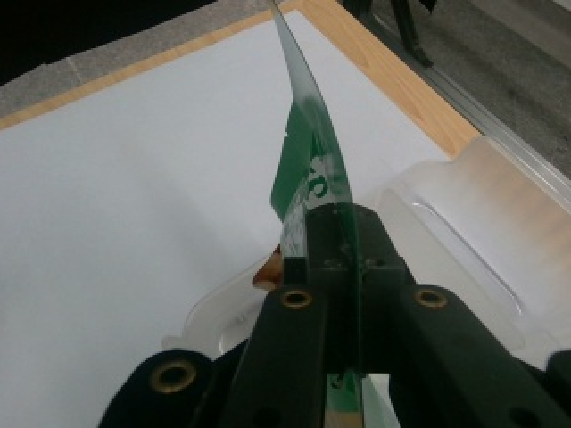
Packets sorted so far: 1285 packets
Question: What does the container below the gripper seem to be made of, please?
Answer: It seems to be made of clear plastic.

Question: Answer this for the image: the spot at (191, 239) closer to the camera than the spot at (140, 24)?
Answer: yes

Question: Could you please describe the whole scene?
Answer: A black gripper holds a thin, flexible item with green and clear parts above a clear plastic container. Beneath them is a white surface with a light wood-coloured edge, and a grey floor can be seen beyond it.

Question: Which sits closer to the camera, the spot at (316, 77) or the open container near (505, 259), in this frame?
Answer: open container near (505, 259)

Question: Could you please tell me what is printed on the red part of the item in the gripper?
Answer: That part is green, not red.

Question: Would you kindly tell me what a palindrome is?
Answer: A palindrome is a word or phrase that reads the same forwards and backwards, such as "level".

Question: I want to know how far the open container near (505, 259) is from the spot at (241, 134). In centimeters, please. Digits only.
Answer: 24.9

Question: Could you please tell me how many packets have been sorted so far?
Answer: 1285 packets

